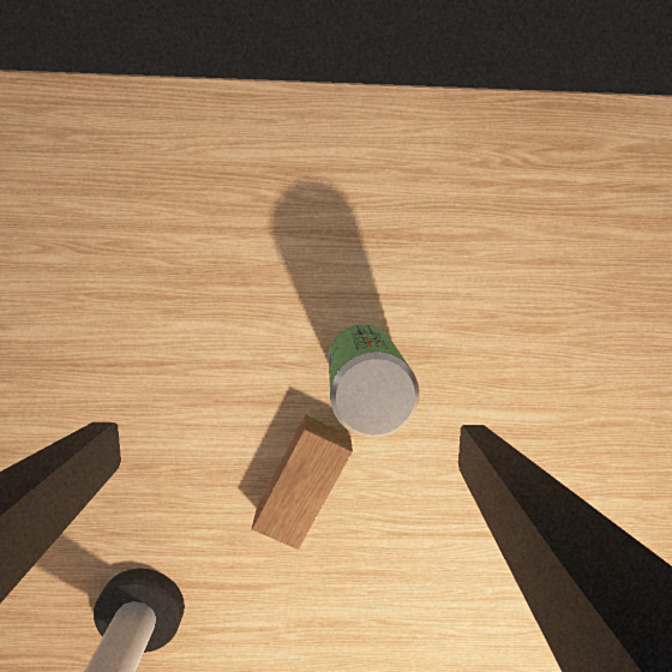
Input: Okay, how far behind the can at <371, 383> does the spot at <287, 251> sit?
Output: 99 mm
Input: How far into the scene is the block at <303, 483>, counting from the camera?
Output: 446 mm
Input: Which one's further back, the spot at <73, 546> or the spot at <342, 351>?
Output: the spot at <73, 546>
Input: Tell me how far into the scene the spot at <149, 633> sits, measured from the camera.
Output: 471 mm
